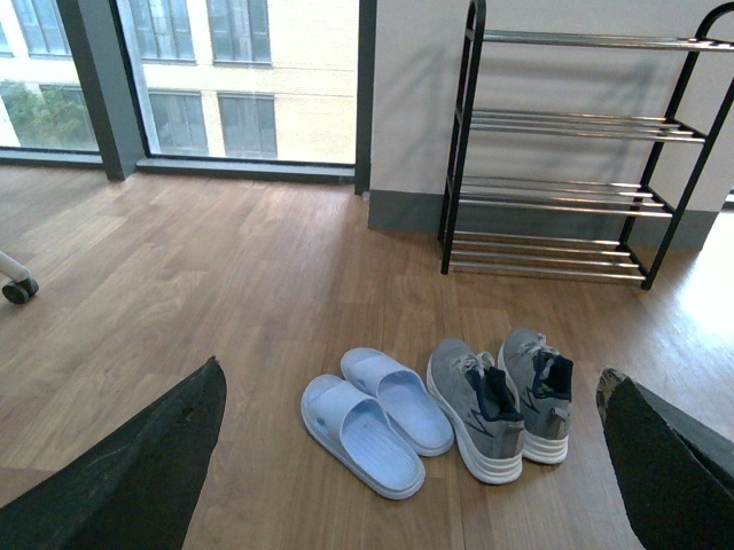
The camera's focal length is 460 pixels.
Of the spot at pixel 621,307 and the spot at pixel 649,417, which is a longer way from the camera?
spot at pixel 621,307
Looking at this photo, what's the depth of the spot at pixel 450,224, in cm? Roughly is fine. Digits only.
110
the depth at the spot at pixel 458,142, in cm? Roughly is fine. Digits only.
99
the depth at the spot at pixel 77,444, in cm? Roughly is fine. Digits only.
68
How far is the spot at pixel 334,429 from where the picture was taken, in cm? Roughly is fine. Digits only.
68
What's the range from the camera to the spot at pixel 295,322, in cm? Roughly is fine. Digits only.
94
